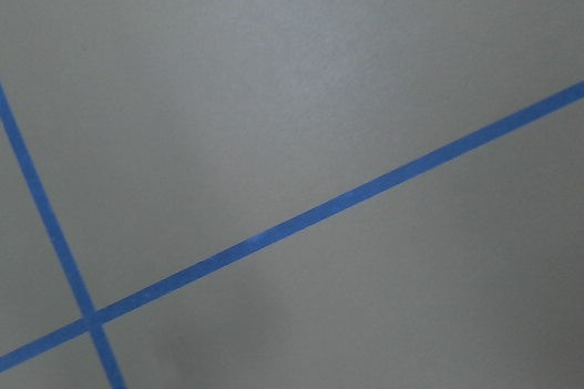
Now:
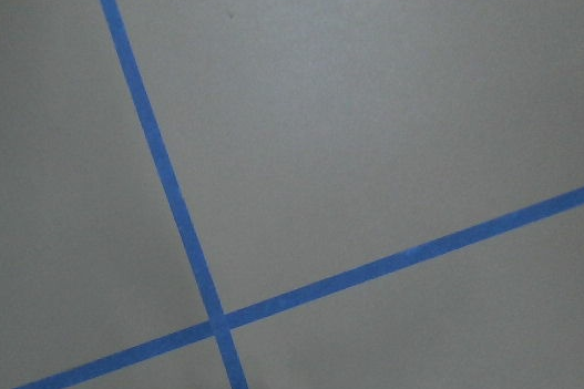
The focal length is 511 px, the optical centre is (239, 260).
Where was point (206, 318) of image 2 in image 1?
[80, 316]
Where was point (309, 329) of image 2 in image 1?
[172, 317]
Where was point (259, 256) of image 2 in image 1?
[124, 256]
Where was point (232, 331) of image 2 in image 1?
[104, 326]
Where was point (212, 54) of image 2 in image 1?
[72, 82]
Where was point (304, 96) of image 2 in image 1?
[154, 110]
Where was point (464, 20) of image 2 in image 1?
[291, 25]
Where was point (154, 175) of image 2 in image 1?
[28, 194]
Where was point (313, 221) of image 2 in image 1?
[169, 219]
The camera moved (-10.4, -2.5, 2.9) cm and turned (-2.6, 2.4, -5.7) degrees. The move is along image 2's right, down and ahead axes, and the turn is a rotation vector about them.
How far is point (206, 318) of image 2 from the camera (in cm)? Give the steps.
Match in image 1: (80, 316)
Lens distortion: small
Corrected for the turn = (80, 316) rotated by (2.6, -2.4, 5.7) degrees = (53, 276)
Shift in x = 53 - 206 = -153 px
Pixels from centre = 53 - 239 = -186 px
Depth = (focal length * move right - pixels from centre * move ahead) / shift = (511 * (-10.4) - (-186) * 2.9) / (-153) = (-5314.4 - (-539.4)) / (-153) = -4775 / (-153) = 31.2 cm
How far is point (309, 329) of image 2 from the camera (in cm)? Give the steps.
Match in image 1: (172, 317)
Lens distortion: small
Corrected for the turn = (172, 317) rotated by (2.6, -2.4, 5.7) degrees = (146, 286)
Shift in x = 146 - 309 = -163 px
Pixels from centre = 146 - 239 = -93 px
Depth = (focal length * move right - pixels from centre * move ahead) / shift = (511 * (-10.4) - (-93) * 2.9) / (-163) = (-5314.4 - (-269.7)) / (-163) = -5044.7 / (-163) = 30.9 cm
